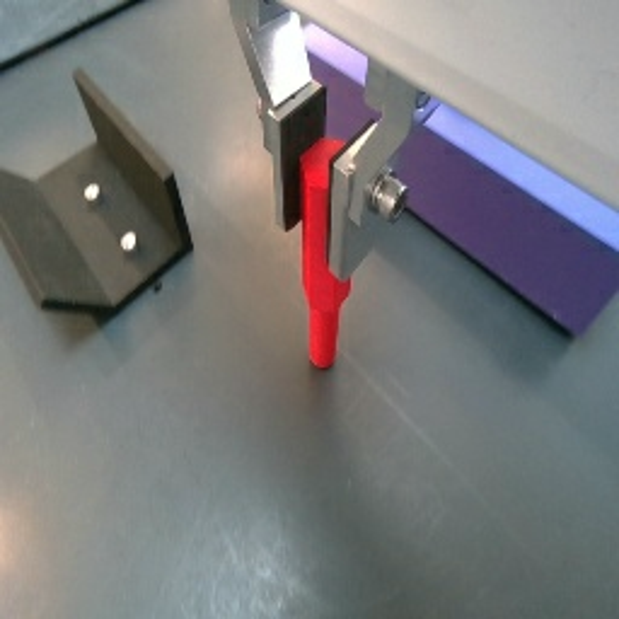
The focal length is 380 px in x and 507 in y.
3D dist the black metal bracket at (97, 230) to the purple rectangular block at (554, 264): 279 millimetres
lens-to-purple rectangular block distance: 201 millimetres
